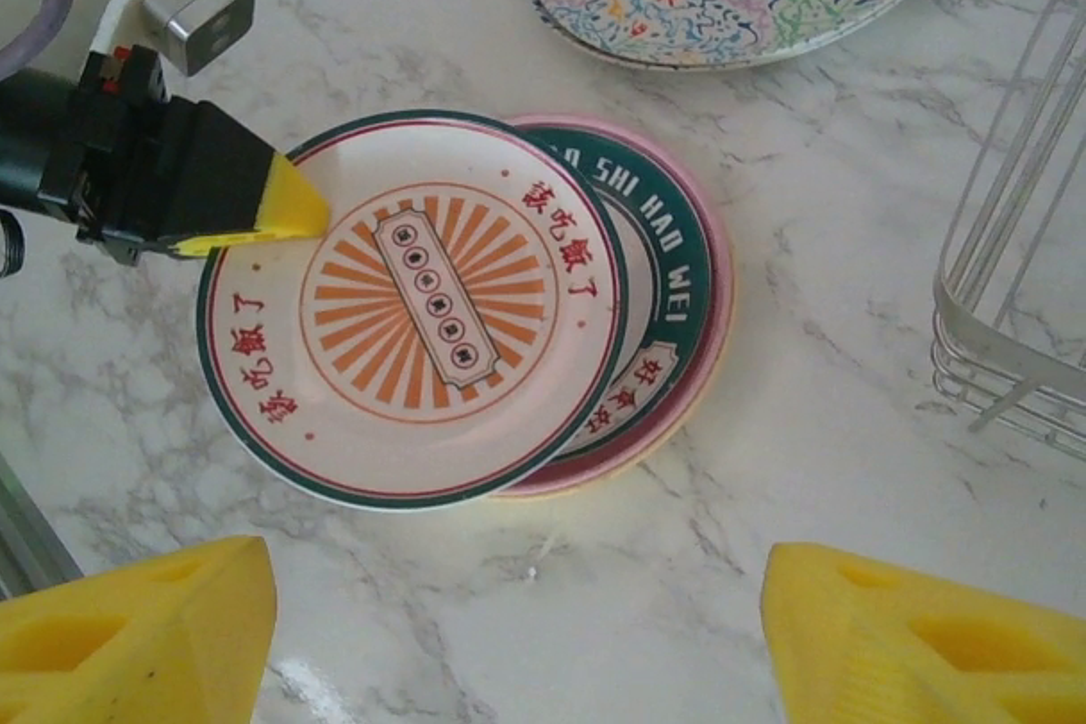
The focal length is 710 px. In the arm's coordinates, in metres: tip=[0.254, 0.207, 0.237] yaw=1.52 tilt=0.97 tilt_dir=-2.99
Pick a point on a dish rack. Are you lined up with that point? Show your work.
Dish rack: at (1008, 351)
Where the gripper would land if it went straight down: (679, 658)
Gap right in the image ≈ 0.107 m
Gap up in the image ≈ 0.069 m
Image right, in the arm's axes = (cos(yaw), sin(yaw)) = (cos(1.52), sin(1.52)) = (0.051, 0.999)
Image up, in the arm's axes = (-sin(yaw), cos(yaw)) = (-0.999, 0.051)
Move = gap right × image right + gap up × image up = 0.107 × (0.051, 0.999) + 0.069 × (-0.999, 0.051) = (-0.063, 0.110) m
New position = tip + move = (0.254, 0.207) + (-0.063, 0.110) = (0.191, 0.317) m
Distance to move = √((-0.063)² + 0.110²) = 0.127 m
Lined up (within 0.02 m)? 0.127 ≥ 0.02, so no
